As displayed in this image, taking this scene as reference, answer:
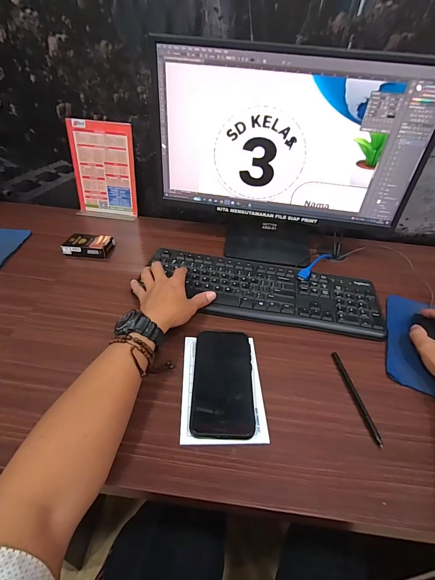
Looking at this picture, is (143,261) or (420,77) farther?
(143,261)

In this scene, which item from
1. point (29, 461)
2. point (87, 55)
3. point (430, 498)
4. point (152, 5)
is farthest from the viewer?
point (87, 55)

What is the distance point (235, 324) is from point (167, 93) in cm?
42.9

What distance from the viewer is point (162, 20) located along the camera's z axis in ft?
1.829

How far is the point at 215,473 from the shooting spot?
1.093 ft

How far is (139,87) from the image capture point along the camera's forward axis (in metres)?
0.628

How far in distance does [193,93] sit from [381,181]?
0.386m

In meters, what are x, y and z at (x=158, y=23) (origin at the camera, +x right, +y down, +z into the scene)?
(-0.110, -0.494, 0.561)

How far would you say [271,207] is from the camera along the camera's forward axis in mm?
638

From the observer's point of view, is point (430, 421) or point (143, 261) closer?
point (430, 421)

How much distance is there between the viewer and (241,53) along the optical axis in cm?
49.1

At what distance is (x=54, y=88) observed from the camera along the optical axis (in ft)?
2.138

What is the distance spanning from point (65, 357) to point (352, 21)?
744mm

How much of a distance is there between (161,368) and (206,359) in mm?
66

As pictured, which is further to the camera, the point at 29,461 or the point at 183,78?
the point at 183,78

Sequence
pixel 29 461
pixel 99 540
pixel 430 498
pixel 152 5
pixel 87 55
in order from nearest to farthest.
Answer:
pixel 29 461 < pixel 430 498 < pixel 152 5 < pixel 87 55 < pixel 99 540

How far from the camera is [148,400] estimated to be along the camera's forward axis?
0.397 meters

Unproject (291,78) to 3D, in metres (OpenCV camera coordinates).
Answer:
(0.122, -0.349, 0.498)

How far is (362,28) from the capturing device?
53.7 cm

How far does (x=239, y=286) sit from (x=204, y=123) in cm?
31.0

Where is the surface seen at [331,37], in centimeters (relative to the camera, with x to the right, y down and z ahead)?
(20.6, -45.6, 54.6)

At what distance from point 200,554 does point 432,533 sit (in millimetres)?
363

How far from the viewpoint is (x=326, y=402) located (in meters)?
0.410
